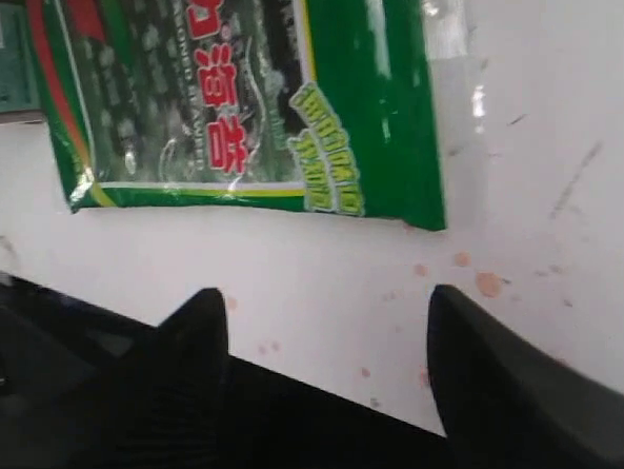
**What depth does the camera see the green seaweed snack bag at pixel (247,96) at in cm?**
22.5

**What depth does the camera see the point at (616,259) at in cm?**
18.7

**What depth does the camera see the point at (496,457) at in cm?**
8.0

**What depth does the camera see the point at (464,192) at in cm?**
21.1

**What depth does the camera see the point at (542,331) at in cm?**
21.1

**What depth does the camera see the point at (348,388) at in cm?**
27.9

